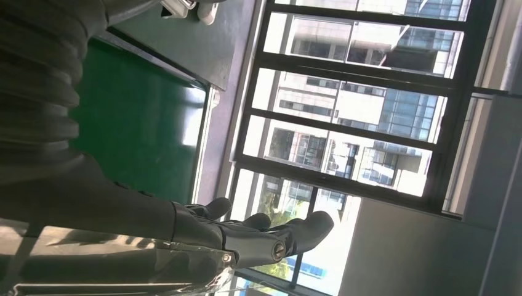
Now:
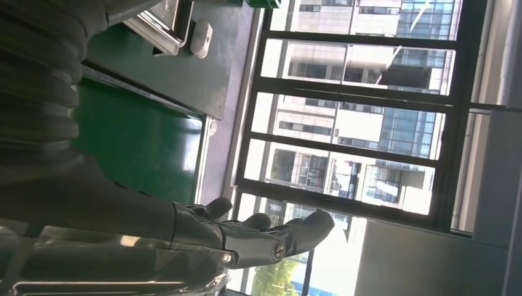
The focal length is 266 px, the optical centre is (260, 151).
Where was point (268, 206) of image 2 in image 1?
[265, 184]
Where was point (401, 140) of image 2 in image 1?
[400, 124]
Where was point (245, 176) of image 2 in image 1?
[244, 152]
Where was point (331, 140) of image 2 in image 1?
[331, 121]
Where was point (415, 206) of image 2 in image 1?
[410, 188]
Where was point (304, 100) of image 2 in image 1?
[305, 79]
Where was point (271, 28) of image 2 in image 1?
[276, 1]
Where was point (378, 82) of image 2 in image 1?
[382, 64]
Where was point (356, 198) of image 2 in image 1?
[352, 178]
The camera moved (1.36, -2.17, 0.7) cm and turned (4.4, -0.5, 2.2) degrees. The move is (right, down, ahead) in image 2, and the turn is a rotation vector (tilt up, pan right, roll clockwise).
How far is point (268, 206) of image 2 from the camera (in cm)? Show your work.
Same point in image 1: (265, 184)
Lens distortion: small
Corrected for the turn = (265, 184) rotated by (-4.4, 0.5, -2.2) degrees = (269, 205)
Parallax in x = 269 - 268 = 1 px, too small to triangulate
Estimated depth ≈ 254.8 cm
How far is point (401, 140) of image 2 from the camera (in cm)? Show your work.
Same point in image 1: (400, 124)
Lens distortion: small
Corrected for the turn = (400, 124) rotated by (-4.4, 0.5, -2.2) degrees = (401, 139)
Parallax in y = 139 - 140 = -1 px, too small to triangulate
Estimated depth ≈ 225.6 cm
